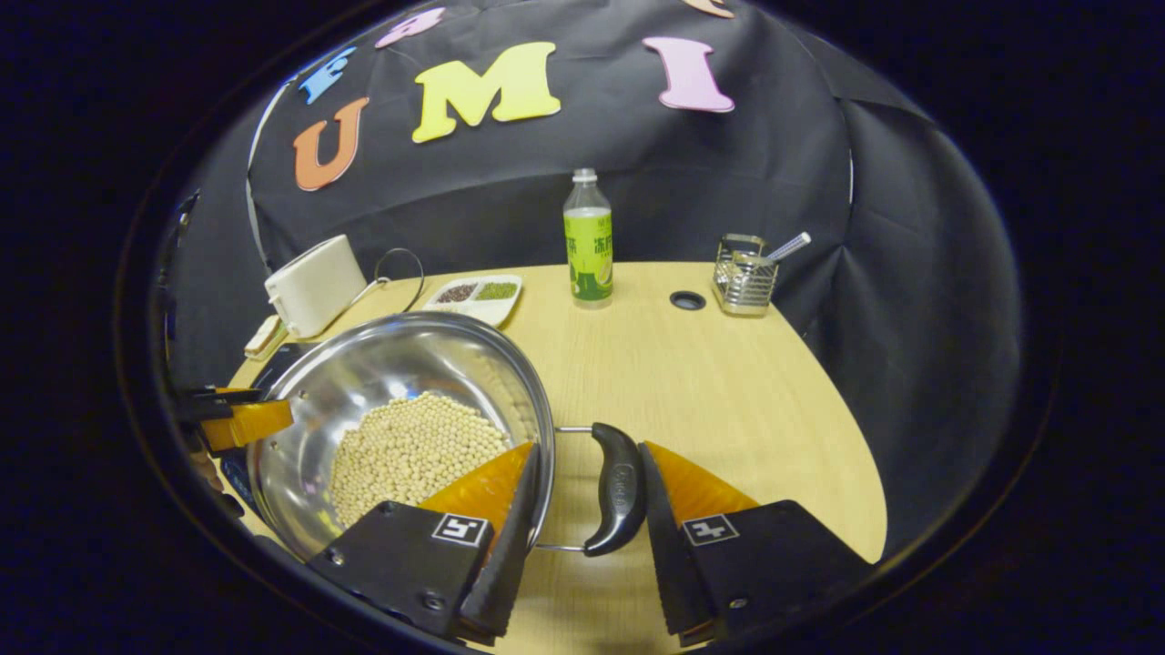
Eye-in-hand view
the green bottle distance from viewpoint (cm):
32.4
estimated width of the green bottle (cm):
5.7
